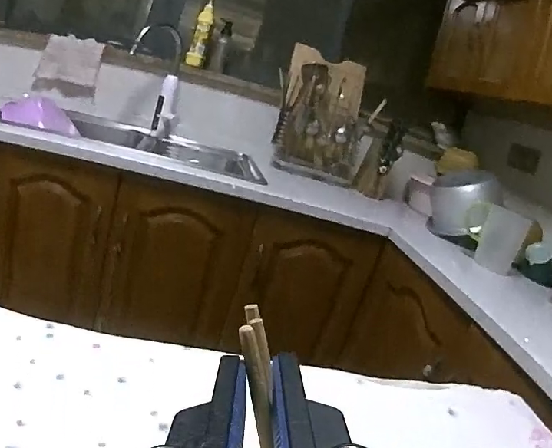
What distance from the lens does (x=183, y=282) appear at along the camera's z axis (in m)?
1.211

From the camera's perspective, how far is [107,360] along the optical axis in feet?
1.382

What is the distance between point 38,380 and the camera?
364 mm

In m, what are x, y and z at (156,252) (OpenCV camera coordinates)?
(-0.303, 0.070, 1.175)

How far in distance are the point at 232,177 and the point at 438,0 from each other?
1.298 metres

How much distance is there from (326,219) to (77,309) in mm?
709

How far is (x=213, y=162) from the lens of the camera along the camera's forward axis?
1.360m

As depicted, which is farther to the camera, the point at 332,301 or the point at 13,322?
the point at 332,301

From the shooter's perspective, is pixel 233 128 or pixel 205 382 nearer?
pixel 205 382

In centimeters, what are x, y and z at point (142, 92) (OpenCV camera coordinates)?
(-45.6, -45.8, 155.0)

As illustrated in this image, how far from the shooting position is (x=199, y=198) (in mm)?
1156

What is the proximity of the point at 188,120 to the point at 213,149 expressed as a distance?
155mm

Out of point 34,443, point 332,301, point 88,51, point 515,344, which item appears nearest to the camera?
point 34,443

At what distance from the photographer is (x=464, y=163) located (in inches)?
62.89

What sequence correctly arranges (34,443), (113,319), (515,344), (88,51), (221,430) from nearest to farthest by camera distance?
(221,430) → (34,443) → (515,344) → (113,319) → (88,51)

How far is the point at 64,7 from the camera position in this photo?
156.0 centimetres

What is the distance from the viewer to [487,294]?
0.911 meters

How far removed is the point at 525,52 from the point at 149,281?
1.262m

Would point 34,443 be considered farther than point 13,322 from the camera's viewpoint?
No

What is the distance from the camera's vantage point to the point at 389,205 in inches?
63.06

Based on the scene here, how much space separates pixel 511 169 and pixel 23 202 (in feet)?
5.221

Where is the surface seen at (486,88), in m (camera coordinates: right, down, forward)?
(0.677, -0.439, 1.378)

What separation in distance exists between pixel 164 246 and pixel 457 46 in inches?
49.83
